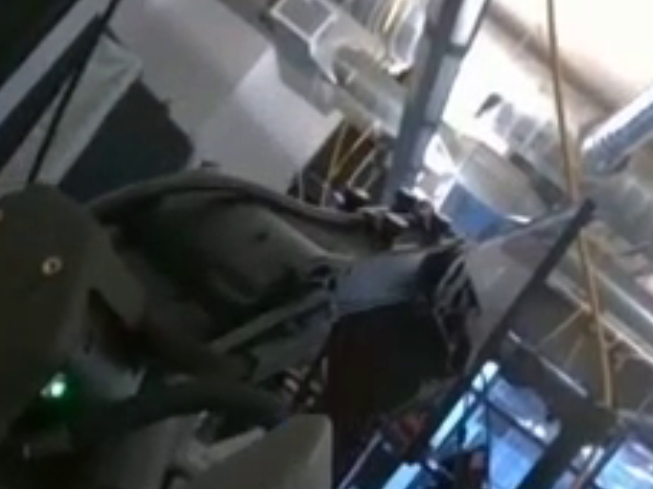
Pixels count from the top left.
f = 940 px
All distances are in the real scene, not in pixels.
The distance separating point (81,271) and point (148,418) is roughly 0.063m.
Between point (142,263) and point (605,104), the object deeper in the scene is point (605,104).
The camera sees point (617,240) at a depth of 4.667m.
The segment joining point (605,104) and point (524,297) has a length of 3.628m.
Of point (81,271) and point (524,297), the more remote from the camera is point (524,297).
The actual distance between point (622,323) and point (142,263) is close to 4.997m.
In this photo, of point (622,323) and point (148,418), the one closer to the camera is point (148,418).
